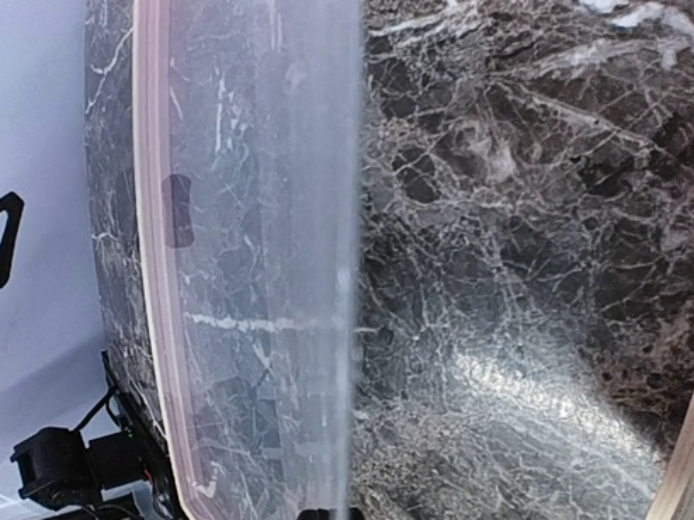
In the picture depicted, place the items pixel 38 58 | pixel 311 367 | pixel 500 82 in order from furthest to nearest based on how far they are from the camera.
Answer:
1. pixel 38 58
2. pixel 311 367
3. pixel 500 82

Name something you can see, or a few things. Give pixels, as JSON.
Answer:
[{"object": "clear sheet", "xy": [344, 297]}]

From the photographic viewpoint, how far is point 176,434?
339 millimetres

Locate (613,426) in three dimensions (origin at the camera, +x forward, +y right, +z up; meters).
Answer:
(0.098, 0.064, -0.039)

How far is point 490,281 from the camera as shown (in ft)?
0.400

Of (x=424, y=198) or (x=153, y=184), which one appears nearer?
(x=424, y=198)

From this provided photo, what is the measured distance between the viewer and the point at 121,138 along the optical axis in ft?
1.278

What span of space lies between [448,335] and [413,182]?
1.79 inches

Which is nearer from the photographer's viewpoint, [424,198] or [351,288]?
[424,198]

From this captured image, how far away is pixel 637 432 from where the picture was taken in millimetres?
93

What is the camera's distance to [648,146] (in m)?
0.085

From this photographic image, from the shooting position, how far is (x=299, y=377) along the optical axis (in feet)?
0.670

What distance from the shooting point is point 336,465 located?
0.626ft

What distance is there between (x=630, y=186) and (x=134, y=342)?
47.1 centimetres

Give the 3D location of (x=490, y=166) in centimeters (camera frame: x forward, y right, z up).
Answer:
(11.7, 3.6, 2.4)

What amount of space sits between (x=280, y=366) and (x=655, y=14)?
0.195 meters

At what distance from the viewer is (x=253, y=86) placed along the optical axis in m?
0.199

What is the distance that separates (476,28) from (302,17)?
7.9cm
